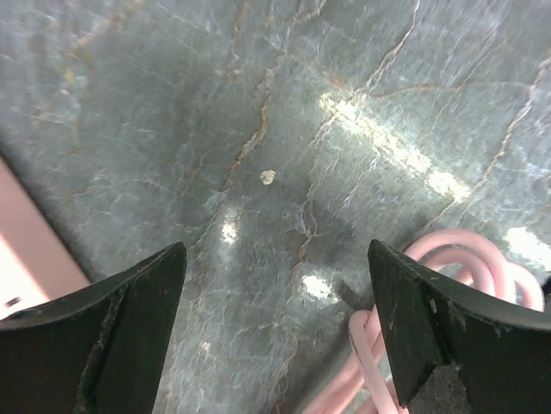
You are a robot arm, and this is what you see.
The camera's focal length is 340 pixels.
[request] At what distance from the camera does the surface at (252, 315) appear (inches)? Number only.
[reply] 7.0
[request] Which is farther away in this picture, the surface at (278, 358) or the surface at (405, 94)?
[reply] surface at (278, 358)
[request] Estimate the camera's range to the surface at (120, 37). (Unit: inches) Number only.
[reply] 5.9
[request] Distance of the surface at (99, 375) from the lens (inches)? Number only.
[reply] 3.1
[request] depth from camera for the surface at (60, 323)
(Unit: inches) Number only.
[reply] 2.6
